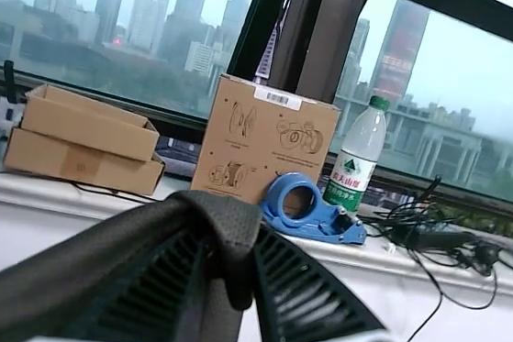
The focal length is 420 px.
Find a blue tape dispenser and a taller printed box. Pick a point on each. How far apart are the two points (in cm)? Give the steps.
Blue tape dispenser: pixel (327, 222), depth ≈ 63.3 cm
Taller printed box: pixel (265, 132), depth ≈ 61.7 cm
Offset in the image plane ≈ 16.5 cm
Depth offset = 63.3 − 61.7 = 1.6 cm
Distance = √(offset in the image plane² + depth offset²) = √(16.5² + 1.6²) = 16.6 cm
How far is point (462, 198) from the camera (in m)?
1.013
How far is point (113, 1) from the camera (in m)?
0.810
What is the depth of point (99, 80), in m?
0.845
